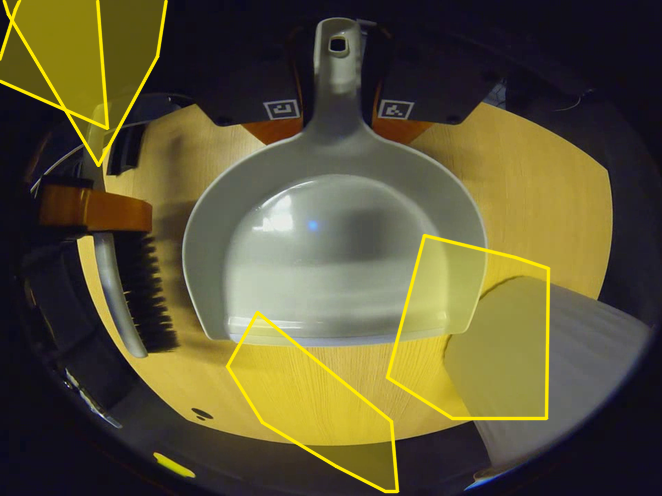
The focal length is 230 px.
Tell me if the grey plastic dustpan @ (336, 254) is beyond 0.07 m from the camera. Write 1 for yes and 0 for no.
1

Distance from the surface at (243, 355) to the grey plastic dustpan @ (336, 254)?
0.156 m

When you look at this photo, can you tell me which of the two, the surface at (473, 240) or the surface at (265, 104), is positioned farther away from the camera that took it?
the surface at (473, 240)

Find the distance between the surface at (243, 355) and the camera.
0.188 m

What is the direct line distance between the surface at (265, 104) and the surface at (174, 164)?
0.146 m

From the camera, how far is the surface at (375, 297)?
0.153 m

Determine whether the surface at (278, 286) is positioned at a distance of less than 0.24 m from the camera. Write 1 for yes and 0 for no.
1

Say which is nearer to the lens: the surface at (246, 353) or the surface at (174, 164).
the surface at (174, 164)

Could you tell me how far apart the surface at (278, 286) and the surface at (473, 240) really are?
0.139 m

